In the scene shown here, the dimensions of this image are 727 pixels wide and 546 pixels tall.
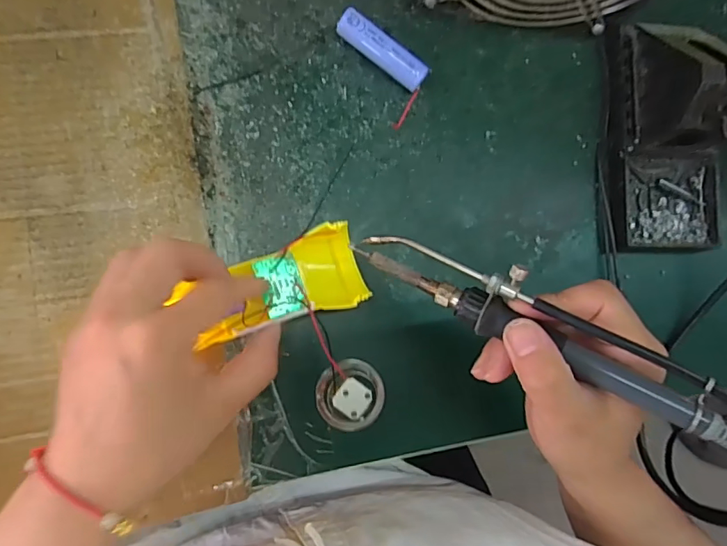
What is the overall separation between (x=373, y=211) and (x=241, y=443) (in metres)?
0.17

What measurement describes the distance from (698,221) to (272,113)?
0.30 metres

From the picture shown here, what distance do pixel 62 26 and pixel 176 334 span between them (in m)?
0.22

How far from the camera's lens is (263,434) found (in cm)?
31.1

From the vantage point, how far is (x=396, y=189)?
33.6cm

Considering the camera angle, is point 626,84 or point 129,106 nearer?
point 129,106

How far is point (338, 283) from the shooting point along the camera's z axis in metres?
0.32

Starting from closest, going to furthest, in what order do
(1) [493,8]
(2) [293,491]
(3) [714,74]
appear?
1. (3) [714,74]
2. (1) [493,8]
3. (2) [293,491]

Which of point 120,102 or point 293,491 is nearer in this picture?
point 120,102

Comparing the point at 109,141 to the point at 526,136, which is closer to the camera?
the point at 109,141

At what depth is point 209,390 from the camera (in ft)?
0.70

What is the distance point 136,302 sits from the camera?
8.19 inches

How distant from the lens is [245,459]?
12.00 inches

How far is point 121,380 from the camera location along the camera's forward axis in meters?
0.20

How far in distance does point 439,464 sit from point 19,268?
1.303 ft

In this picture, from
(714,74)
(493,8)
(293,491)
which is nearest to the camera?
(714,74)

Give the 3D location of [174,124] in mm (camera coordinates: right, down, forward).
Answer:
(-117, -92, 308)

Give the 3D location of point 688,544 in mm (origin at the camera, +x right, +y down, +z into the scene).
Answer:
(185, 155, 281)

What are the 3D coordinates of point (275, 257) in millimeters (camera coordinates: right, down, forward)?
(-53, -9, 295)

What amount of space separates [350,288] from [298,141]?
0.10 meters

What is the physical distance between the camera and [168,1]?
309 millimetres

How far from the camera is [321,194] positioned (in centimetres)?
32.8

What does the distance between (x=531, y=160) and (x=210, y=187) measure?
8.57 inches
